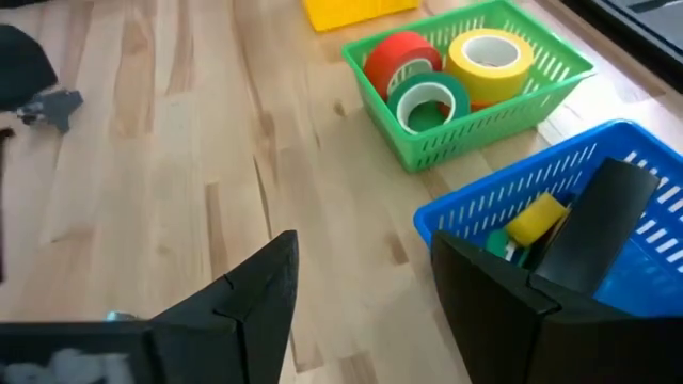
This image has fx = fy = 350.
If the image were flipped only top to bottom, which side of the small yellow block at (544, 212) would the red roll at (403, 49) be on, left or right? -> Left
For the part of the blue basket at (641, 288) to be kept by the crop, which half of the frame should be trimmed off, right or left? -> Left
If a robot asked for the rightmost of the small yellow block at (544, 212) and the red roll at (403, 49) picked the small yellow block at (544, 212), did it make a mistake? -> No
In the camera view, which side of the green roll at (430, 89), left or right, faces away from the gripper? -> Right
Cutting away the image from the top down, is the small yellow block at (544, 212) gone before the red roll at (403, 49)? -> No
